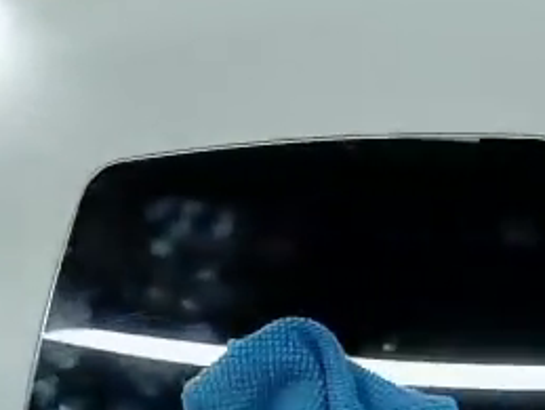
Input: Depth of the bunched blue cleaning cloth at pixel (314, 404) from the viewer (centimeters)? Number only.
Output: 10.2
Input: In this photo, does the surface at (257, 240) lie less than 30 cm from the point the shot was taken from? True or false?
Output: True
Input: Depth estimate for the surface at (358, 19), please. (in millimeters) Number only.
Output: 234
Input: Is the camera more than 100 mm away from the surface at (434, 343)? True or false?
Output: True
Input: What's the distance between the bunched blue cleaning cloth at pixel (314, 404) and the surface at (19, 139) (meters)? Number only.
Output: 0.275
